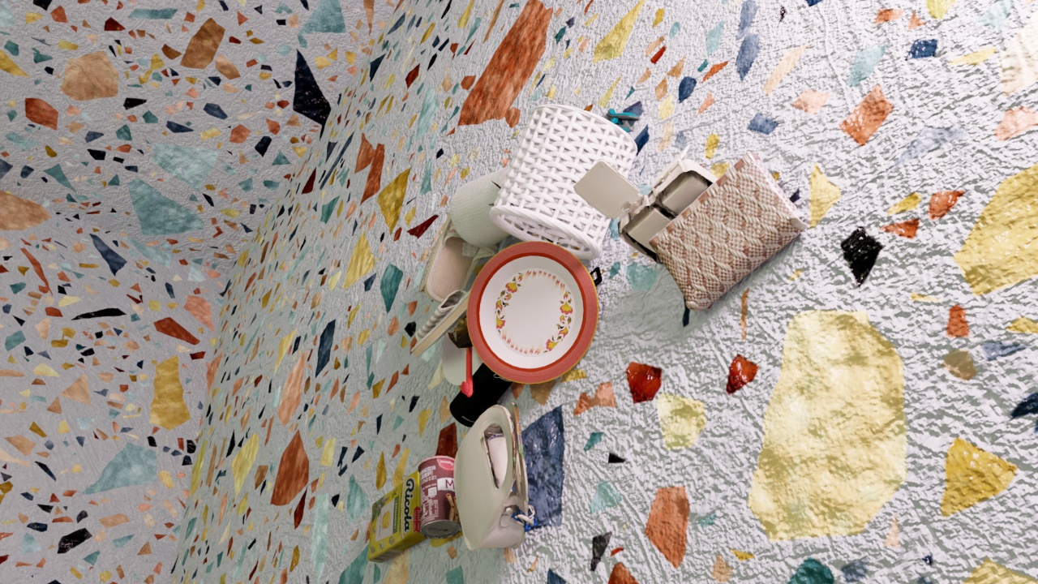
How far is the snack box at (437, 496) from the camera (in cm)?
127.1
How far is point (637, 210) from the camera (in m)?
0.979
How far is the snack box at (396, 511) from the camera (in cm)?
138.3
